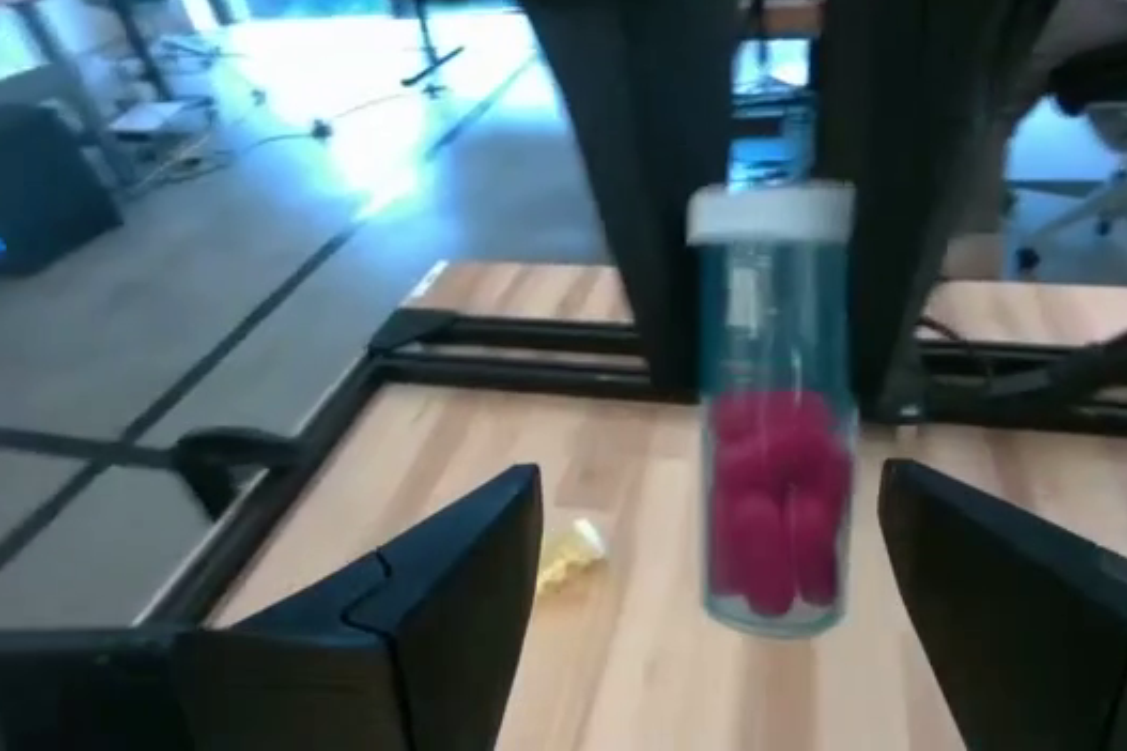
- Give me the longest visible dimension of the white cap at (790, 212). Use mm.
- 21 millimeters
